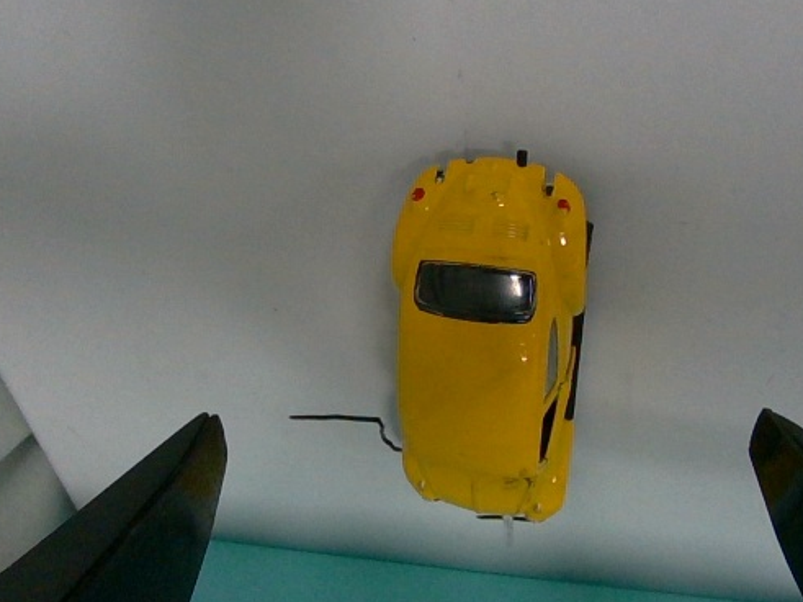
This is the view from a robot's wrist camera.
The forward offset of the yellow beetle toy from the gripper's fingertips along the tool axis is 3.7 cm.
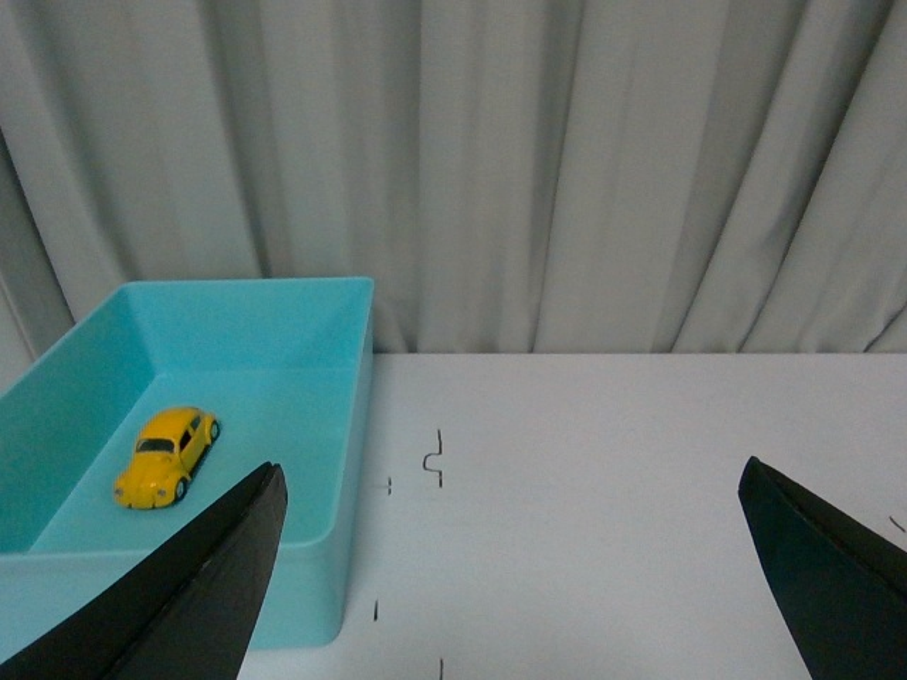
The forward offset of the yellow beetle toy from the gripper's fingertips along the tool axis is 24.3 cm.
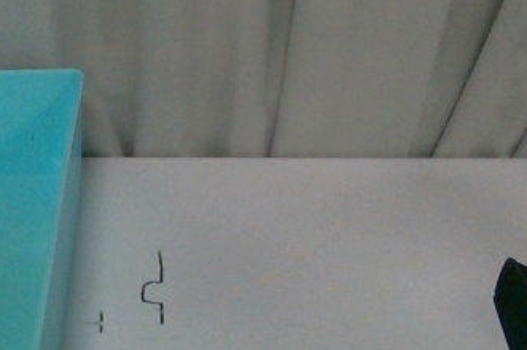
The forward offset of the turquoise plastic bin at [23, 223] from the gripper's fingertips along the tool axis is 32.1 cm.
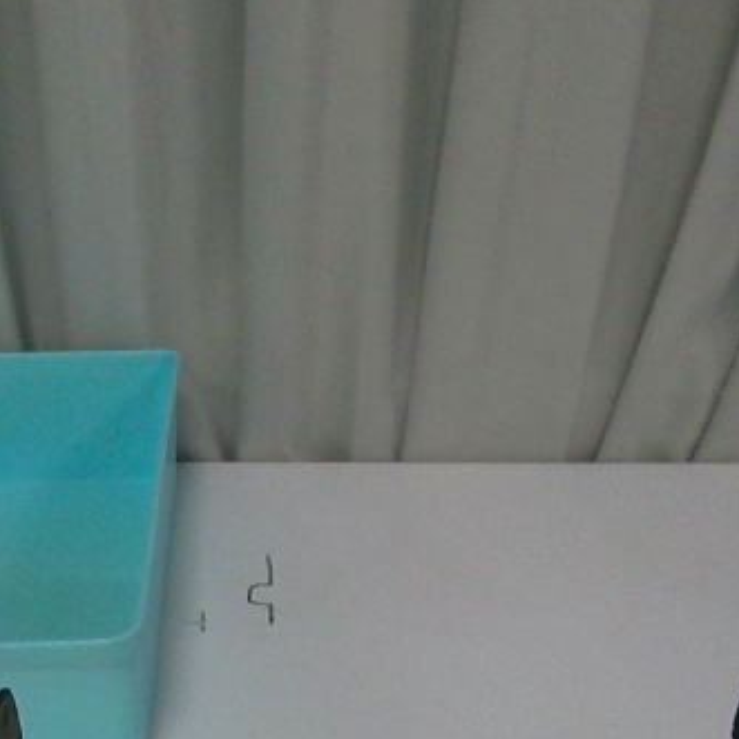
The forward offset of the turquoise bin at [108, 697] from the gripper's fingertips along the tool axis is 19.9 cm.
